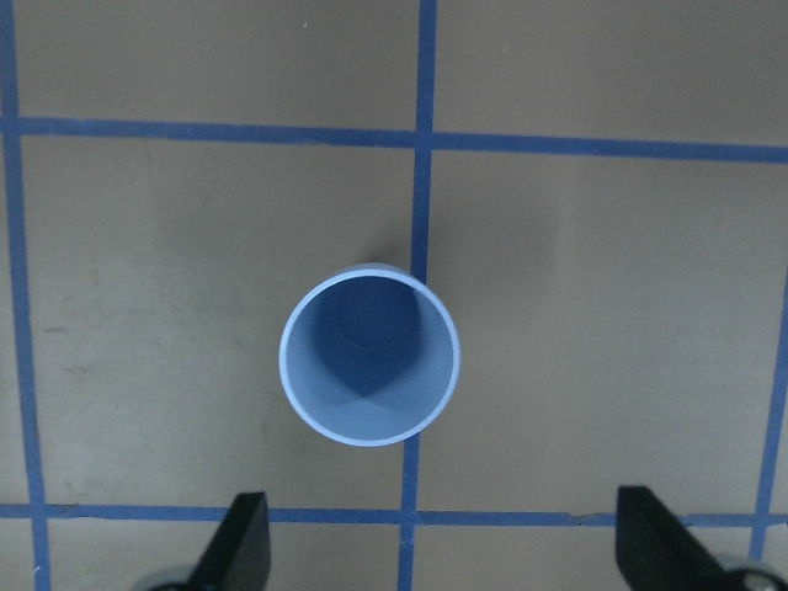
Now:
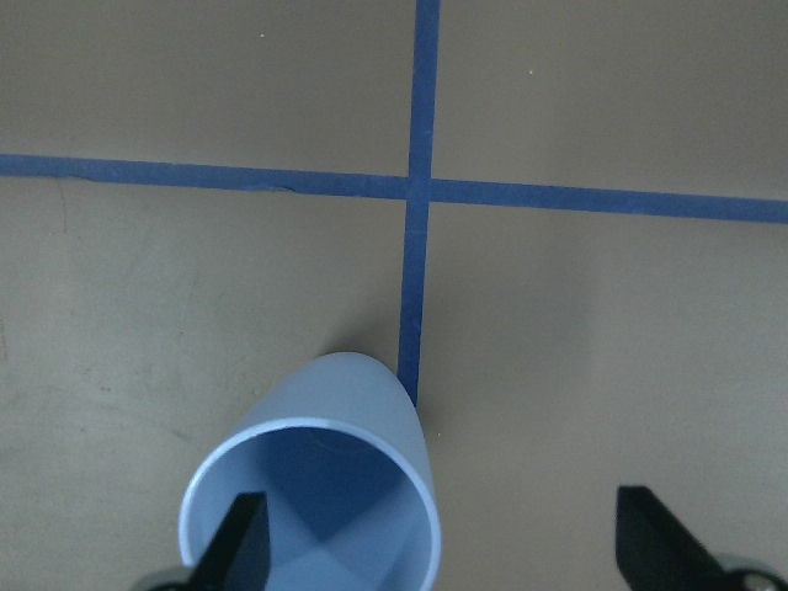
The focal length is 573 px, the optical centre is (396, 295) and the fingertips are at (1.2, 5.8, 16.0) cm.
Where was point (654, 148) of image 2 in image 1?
[595, 105]
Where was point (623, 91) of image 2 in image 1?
[571, 64]
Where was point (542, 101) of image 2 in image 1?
[513, 72]
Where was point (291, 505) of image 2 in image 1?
[337, 377]
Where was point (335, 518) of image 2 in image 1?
[370, 385]
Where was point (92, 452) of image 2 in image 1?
[166, 361]
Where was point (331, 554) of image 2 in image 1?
[372, 401]
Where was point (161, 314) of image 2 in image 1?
[224, 244]
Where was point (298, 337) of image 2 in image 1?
[332, 260]
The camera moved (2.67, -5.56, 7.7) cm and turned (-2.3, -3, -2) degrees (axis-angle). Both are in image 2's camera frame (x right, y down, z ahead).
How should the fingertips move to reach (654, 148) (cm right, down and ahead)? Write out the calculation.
In image 1: (595, 105)
Lens distortion: small
With the camera's turn undone = (595, 105) rotated by (2.3, 3, 2) degrees = (640, 83)
Parallax in y = 83 - 148 = -65 px
Pixels from centre = 83 - 295 = -212 px
Depth = (focal length · move down - pixels from centre · move ahead) / parallax = (573 · (-5.56) - (-212) · 7.7) / (-65) = (-3185.88 - (-1632.4)) / (-65) = -1553.48 / (-65) = 23.9 cm
Right of the camera = (x - centre x) · depth / focal length = (654 - 396) · 23.9 / 573 = 10.8 cm
Down from the camera = (y - centre y) · depth / focal length = (148 - 295) · 23.9 / 573 = -6.1 cm
From the fingertips = (right, down, depth) - fingertips = (10.8, -6.1, 23.9) - (1.2, 5.8, 16.0) = (9.6, -11.9, 7.9) cm
Between the fingers? no
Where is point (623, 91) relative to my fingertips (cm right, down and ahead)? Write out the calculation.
In image 1: (571, 64)
Lens distortion: small
With the camera's turn undone = (571, 64) rotated by (2.3, 3, 2) degrees = (616, 39)
Parallax in y = 39 - 91 = -52 px
Pixels from centre = 39 - 295 = -256 px
Depth = (focal length · move down - pixels from centre · move ahead) / parallax = (573 · (-5.56) - (-256) · 7.7) / (-52) = (-3185.88 - (-1971.2)) / (-52) = -1214.68 / (-52) = 23.4 cm
Right of the camera = (x - centre x) · depth / focal length = (623 - 396) · 23.4 / 573 = 9.3 cm
Down from the camera = (y - centre y) · depth / focal length = (91 - 295) · 23.4 / 573 = -8.3 cm
From the fingertips = (right, down, depth) - fingertips = (9.3, -8.3, 23.4) - (1.2, 5.8, 16.0) = (8.1, -14.1, 7.4) cm
Between the fingers? no
